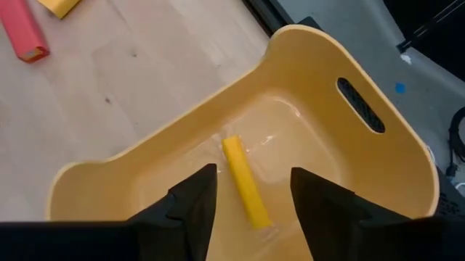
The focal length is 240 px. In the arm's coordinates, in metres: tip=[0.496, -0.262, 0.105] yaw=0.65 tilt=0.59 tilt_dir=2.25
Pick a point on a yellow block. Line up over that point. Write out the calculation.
Yellow block: pixel (233, 149)
Where the gripper would land: (248, 179)
Offset right in the image ≈ -0.012 m
Offset up in the image ≈ 0.023 m
Image right, in the arm's axes = (cos(yaw), sin(yaw)) = (cos(0.65), sin(0.65)) = (0.796, 0.605)
Image up, in the arm's axes = (-sin(yaw), cos(yaw)) = (-0.605, 0.796)
Move = offset right * image right + offset up * image up = -0.012 * (0.796, 0.605) + 0.023 * (-0.605, 0.796) = (-0.023, 0.011) m
Target = tip + move = (0.496, -0.262) + (-0.023, 0.011) = (0.473, -0.251) m
Length of the move = sqrt((-0.023)^2 + 0.011^2) = 0.025 m
Lined up to begin with (within 0.02 m)? 0.025 >= 0.02, so no
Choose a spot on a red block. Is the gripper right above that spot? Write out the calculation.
Red block: pixel (25, 33)
Where the gripper would land: (248, 179)
Offset right in the image ≈ -0.209 m
Offset up in the image ≈ 0.134 m
Image right, in the arm's axes = (cos(yaw), sin(yaw)) = (cos(0.65), sin(0.65)) = (0.796, 0.605)
Image up, in the arm's axes = (-sin(yaw), cos(yaw)) = (-0.605, 0.796)
Move = offset right * image right + offset up * image up = -0.209 * (0.796, 0.605) + 0.134 * (-0.605, 0.796) = (-0.247, -0.020) m
Target = tip + move = (0.496, -0.262) + (-0.247, -0.020) = (0.249, -0.282) m
Length of the move = sqrt((-0.247)^2 + (-0.020)^2) = 0.248 m
Lined up (within 0.02 m)? 0.248 >= 0.02, so no
